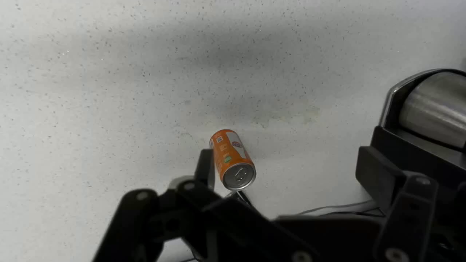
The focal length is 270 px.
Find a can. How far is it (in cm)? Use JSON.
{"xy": [232, 159], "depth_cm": 39.8}
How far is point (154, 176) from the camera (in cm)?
48.3
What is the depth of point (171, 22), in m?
0.368
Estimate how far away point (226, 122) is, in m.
0.469
